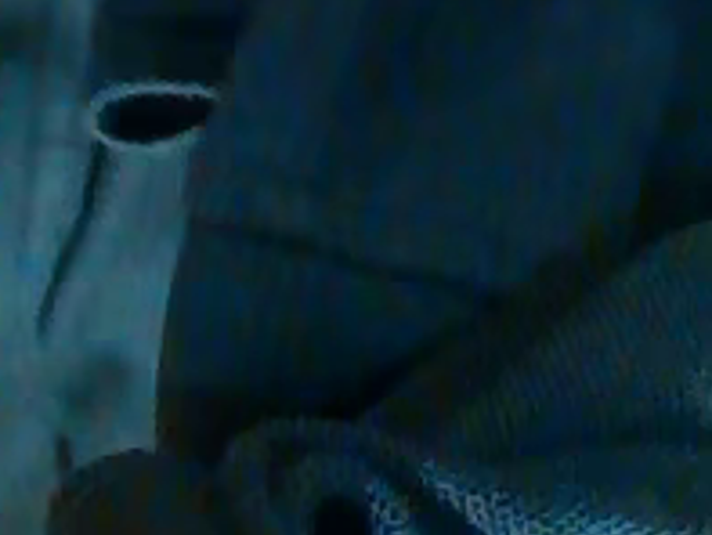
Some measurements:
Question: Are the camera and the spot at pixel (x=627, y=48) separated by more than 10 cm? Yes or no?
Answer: Yes

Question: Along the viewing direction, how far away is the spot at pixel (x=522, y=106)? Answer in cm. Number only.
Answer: 16.9

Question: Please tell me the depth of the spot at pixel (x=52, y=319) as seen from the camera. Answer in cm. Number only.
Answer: 20.6

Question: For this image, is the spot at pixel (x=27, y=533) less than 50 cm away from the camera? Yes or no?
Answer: Yes

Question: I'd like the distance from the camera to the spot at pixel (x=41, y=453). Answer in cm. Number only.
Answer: 22.7

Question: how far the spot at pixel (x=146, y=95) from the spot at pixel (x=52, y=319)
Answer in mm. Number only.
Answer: 50

